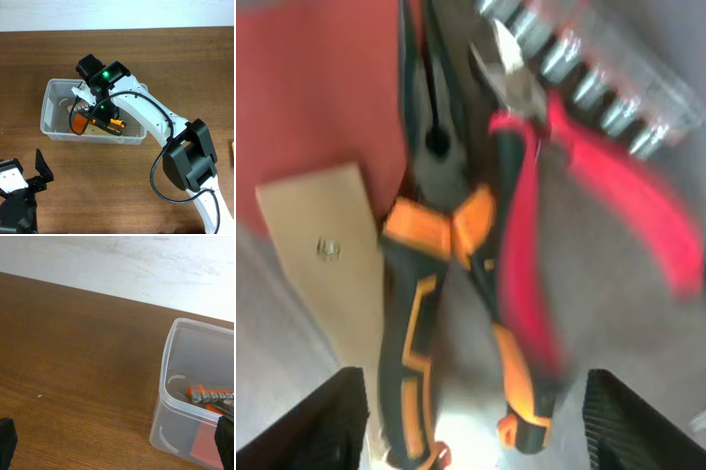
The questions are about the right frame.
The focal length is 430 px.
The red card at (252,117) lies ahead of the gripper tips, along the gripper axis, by 0.07 m.
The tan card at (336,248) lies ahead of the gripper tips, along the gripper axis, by 0.05 m.
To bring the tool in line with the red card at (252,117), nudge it left.
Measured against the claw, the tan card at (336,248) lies left.
